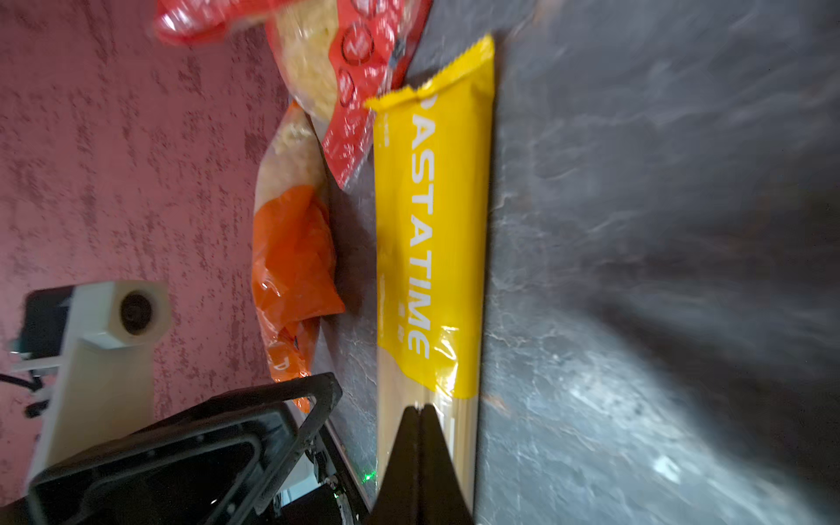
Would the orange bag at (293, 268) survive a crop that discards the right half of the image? yes
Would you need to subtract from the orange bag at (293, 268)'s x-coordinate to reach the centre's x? no
